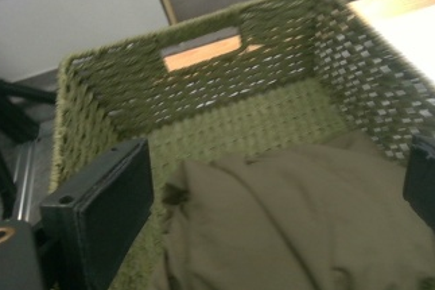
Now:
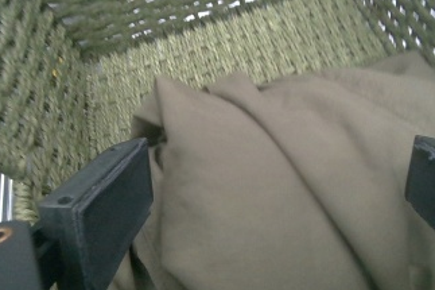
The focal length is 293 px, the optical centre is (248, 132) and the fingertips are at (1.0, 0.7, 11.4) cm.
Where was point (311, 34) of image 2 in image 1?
[291, 115]
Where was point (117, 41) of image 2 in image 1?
[145, 125]
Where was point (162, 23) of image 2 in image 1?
[179, 111]
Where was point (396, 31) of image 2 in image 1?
[353, 112]
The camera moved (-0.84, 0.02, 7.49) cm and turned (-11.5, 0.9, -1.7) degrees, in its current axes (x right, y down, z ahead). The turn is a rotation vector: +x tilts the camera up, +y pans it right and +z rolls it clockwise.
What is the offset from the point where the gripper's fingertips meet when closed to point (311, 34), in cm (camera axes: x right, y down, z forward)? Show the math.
Match in image 1: (291, 115)
Lens distortion: small
Corrected for the turn = (291, 115) rotated by (11.5, -0.9, 1.7) degrees = (289, 56)
Parallax in x = 289 - 311 = -22 px
Pixels from centre = 289 - 248 = 41 px
Depth = (focal length * move right - pixels from centre * move ahead) / parallax = (293 * (-0.84) - 41 * 7.49) / (-22) = (-246.12 - 307.09) / (-22) = -553.21 / (-22) = 25.1 cm
Right of the camera = (x - centre x) * depth / focal length = (311 - 248) * 25.1 / 293 = 5.4 cm
Down from the camera = (y - centre y) * depth / focal length = (34 - 132) * 25.1 / 293 = -8.4 cm
Offset = (right, down, depth) - fingertips = (5.4, -8.4, 25.1) - (1.0, 0.7, 11.4) = (4.4, -9.1, 13.7) cm
Between the fingers? no
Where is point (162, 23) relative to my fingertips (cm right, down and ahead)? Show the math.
Match in image 1: (179, 111)
Lens distortion: small
Corrected for the turn = (179, 111) rotated by (11.5, -0.9, 1.7) degrees = (173, 48)
Parallax in y = 48 - 23 = 25 px
Pixels from centre = 48 - 132 = -84 px
Depth = (focal length * move down - pixels from centre * move ahead) / parallax = (293 * 0.02 - (-84) * 7.49) / 25 = (5.86 - (-629.16)) / 25 = 635.02 / 25 = 25.4 cm
Right of the camera = (x - centre x) * depth / focal length = (162 - 248) * 25.4 / 293 = -7.5 cm
Down from the camera = (y - centre y) * depth / focal length = (23 - 132) * 25.4 / 293 = -9.4 cm
Offset = (right, down, depth) - fingertips = (-7.5, -9.4, 25.4) - (1.0, 0.7, 11.4) = (-8.5, -10.1, 14.0) cm
Between the fingers? no
